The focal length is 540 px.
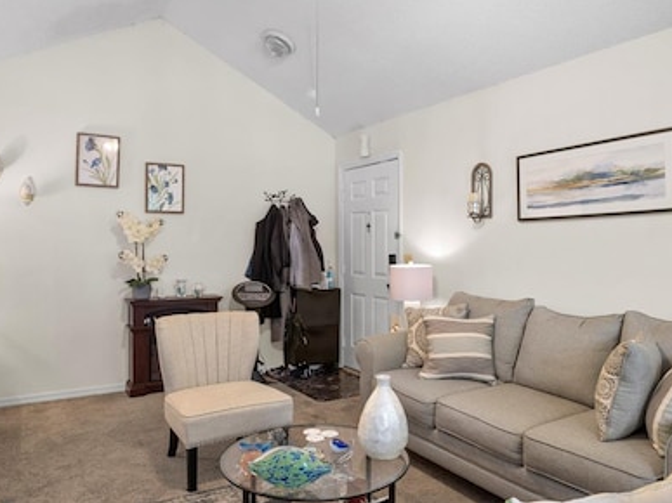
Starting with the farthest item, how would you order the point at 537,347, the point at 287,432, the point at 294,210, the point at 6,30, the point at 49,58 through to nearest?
the point at 294,210
the point at 49,58
the point at 6,30
the point at 537,347
the point at 287,432

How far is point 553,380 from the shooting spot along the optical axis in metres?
2.78

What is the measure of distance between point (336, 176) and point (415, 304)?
183cm

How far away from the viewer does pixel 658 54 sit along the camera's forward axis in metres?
2.75

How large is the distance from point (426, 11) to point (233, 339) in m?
2.33

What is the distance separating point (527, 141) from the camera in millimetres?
3466

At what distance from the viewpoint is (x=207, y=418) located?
8.67 feet

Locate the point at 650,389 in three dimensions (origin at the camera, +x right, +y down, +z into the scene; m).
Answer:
(1.28, 0.56, 2.17)

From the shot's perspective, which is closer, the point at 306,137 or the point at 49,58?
the point at 49,58

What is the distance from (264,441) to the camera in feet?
7.56

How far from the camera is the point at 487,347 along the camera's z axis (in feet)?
10.1

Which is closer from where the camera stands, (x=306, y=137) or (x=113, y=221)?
(x=113, y=221)

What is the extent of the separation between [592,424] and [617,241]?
111cm

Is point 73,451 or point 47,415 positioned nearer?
point 73,451

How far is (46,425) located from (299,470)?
8.49 feet

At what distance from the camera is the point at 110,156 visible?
14.6ft

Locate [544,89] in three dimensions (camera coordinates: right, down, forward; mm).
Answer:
(1300, -1013, 3331)

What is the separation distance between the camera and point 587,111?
3.10m

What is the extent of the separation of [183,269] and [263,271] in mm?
714

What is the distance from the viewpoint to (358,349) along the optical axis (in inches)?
134

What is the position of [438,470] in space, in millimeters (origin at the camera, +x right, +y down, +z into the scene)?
(562, 1204, 2931)

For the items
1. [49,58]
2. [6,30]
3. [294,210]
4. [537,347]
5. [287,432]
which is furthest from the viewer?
[294,210]

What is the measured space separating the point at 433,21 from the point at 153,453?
123 inches
